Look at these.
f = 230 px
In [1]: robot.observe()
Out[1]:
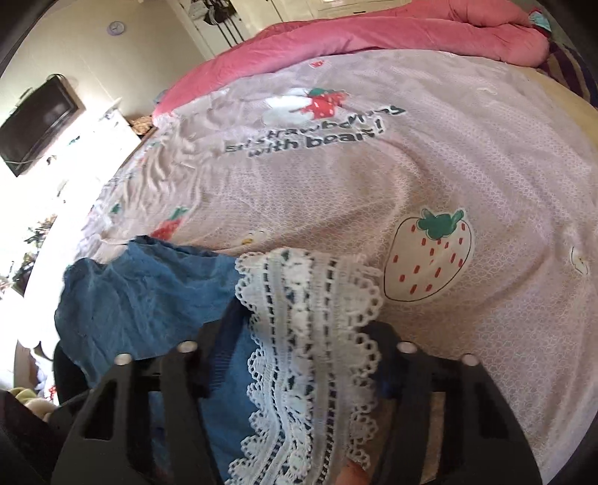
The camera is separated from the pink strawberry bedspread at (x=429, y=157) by 156 millimeters.
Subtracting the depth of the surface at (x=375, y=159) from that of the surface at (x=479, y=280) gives -86 millimeters.
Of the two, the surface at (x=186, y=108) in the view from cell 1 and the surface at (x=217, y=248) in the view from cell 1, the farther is the surface at (x=186, y=108) in the view from cell 1.
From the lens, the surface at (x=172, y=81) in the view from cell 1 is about 1902 millimeters away.
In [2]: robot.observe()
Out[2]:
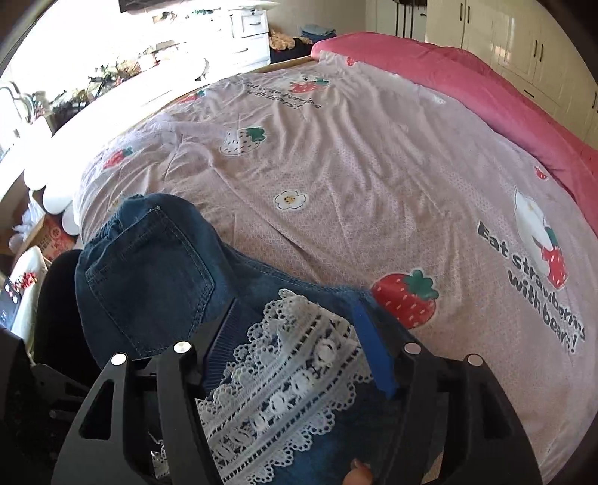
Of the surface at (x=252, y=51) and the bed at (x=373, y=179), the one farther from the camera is the surface at (x=252, y=51).
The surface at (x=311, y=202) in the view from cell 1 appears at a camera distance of 188 millimeters.
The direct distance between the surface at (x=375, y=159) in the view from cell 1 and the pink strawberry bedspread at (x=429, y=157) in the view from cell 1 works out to 48 millimeters.
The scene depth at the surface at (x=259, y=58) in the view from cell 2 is 1151 millimeters.
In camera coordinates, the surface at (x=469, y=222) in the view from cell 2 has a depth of 208 millimeters.
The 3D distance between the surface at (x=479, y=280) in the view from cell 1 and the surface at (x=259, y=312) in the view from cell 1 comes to 117 millimeters.
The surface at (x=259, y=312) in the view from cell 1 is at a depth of 94 millimeters.
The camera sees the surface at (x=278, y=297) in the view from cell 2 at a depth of 159 millimeters.
